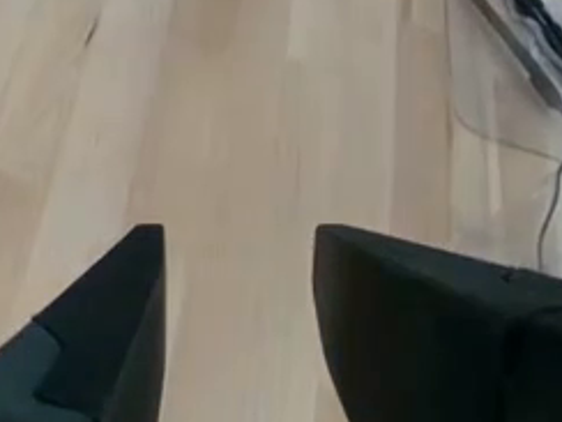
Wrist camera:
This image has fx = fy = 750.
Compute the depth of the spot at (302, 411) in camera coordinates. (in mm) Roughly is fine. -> Around 464 millimeters.
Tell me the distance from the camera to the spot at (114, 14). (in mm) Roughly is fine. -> Around 510 millimeters.
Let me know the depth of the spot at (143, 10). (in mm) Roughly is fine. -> Around 525 millimeters.
